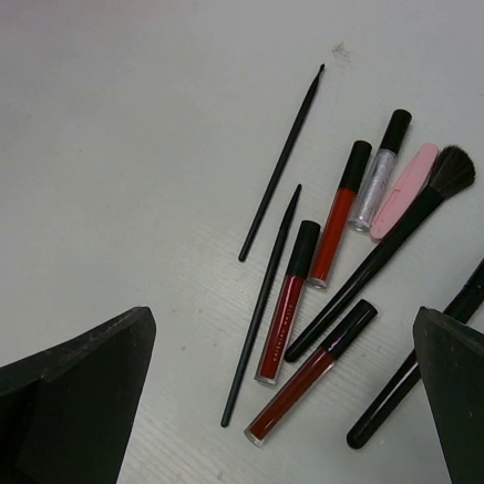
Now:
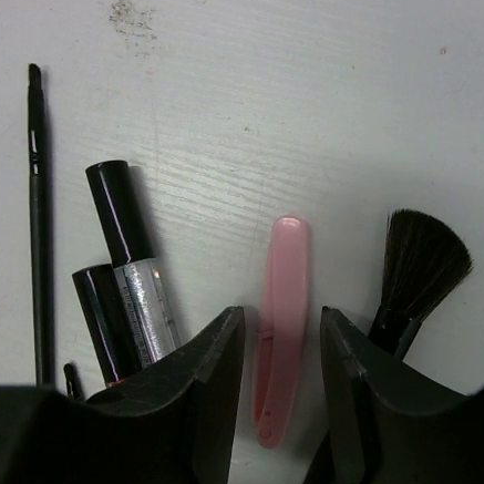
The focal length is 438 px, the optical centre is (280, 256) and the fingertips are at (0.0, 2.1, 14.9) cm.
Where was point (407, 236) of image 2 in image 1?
[448, 156]
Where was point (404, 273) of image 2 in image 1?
[443, 171]
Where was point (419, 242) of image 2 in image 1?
[454, 158]
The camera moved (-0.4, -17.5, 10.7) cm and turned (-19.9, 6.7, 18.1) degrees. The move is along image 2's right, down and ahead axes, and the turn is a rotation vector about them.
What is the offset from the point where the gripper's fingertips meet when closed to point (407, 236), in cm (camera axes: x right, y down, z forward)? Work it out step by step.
Same point in image 1: (448, 156)
Lens distortion: small
Corrected for the turn = (448, 156) rotated by (19.9, -6.7, -18.1) degrees = (346, -66)
Disparity in y = -66 - 236 = -302 px
Pixels from centre = -66 - 256 = -322 px
Depth = (focal length * move down - pixels from centre * move ahead) / disparity = (438 * (-17.5) - (-322) * 10.7) / (-302) = (-7665 - (-3445.4)) / (-302) = -4219.6 / (-302) = 14.0 cm
Right of the camera = (x - centre x) * depth / focal length = (407 - 280) * 14.0 / 438 = 4.1 cm
Down from the camera = (y - centre y) * depth / focal length = (236 - 256) * 14.0 / 438 = -0.6 cm
From the fingertips = (right, down, depth) - fingertips = (4.1, -0.6, 14.0) - (0.0, 2.1, 14.9) = (4.1, -2.7, -0.9) cm
Between the fingers? no
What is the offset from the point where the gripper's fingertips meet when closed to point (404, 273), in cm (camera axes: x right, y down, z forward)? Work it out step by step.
Same point in image 1: (443, 171)
Lens distortion: small
Corrected for the turn = (443, 171) rotated by (19.9, -6.7, -18.1) degrees = (344, -45)
Disparity in y = -45 - 273 = -318 px
Pixels from centre = -45 - 256 = -301 px
Depth = (focal length * move down - pixels from centre * move ahead) / disparity = (438 * (-17.5) - (-301) * 10.7) / (-318) = (-7665 - (-3220.7)) / (-318) = -4444.3 / (-318) = 14.0 cm
Right of the camera = (x - centre x) * depth / focal length = (404 - 280) * 14.0 / 438 = 4.0 cm
Down from the camera = (y - centre y) * depth / focal length = (273 - 256) * 14.0 / 438 = 0.5 cm
From the fingertips = (right, down, depth) - fingertips = (4.0, 0.5, 14.0) - (0.0, 2.1, 14.9) = (4.0, -1.6, -0.9) cm
Between the fingers? maybe
